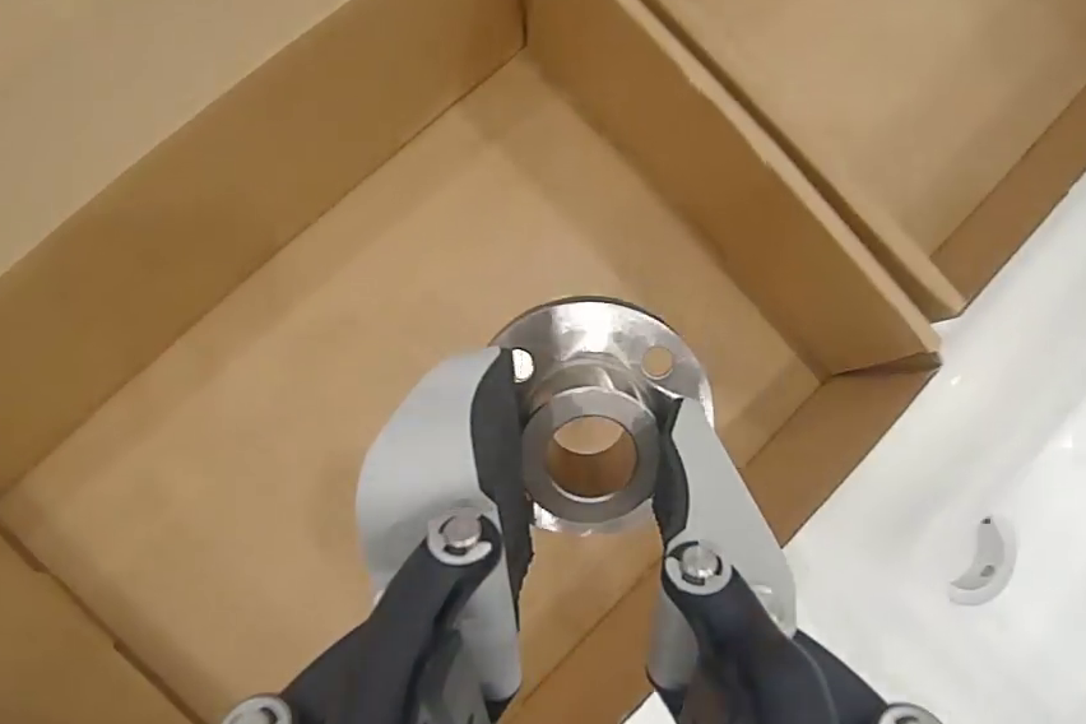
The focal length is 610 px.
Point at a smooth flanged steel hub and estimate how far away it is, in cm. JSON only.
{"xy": [599, 380], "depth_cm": 12.3}
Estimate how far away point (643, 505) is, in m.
0.14
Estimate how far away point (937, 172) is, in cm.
29.6
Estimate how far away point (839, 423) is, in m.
0.24
